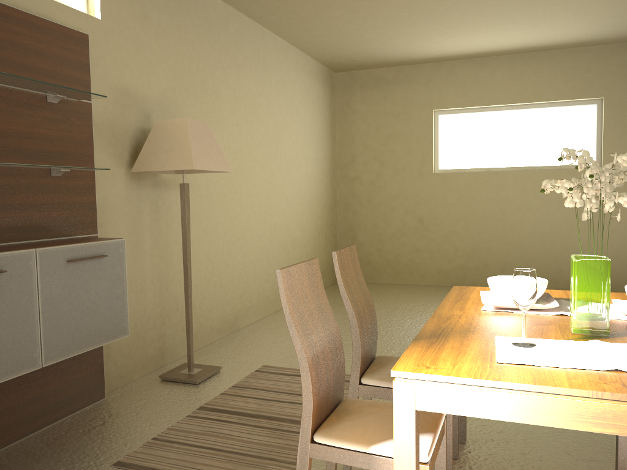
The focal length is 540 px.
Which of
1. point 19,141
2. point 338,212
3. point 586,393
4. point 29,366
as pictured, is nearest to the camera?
point 586,393

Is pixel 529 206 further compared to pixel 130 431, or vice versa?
pixel 529 206

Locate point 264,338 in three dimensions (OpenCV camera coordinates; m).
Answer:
(-0.43, 0.92, 4.83)

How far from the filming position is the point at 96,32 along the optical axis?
3397mm

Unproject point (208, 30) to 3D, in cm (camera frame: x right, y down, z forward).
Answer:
(-89, -174, 460)

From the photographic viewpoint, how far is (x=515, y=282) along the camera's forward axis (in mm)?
1628

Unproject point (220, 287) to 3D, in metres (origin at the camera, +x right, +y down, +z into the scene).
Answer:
(-0.82, 0.47, 4.83)

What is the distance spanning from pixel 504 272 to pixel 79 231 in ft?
18.0

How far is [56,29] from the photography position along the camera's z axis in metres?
3.06

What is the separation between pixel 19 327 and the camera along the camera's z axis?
8.05ft

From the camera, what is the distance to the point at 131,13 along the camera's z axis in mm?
3695

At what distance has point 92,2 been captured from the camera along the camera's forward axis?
344 centimetres

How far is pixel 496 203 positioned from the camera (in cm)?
705

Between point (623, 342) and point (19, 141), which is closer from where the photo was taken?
point (623, 342)

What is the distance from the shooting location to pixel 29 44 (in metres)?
2.89

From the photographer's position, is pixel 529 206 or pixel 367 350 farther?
pixel 529 206

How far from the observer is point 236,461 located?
2.59 metres

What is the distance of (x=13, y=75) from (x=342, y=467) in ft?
7.77

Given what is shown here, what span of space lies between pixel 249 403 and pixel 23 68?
89.0 inches

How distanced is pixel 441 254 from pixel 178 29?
4.59m

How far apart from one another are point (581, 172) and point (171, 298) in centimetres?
520

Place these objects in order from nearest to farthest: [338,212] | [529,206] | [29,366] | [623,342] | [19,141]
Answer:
[623,342]
[29,366]
[19,141]
[529,206]
[338,212]

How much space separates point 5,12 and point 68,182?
36.4 inches
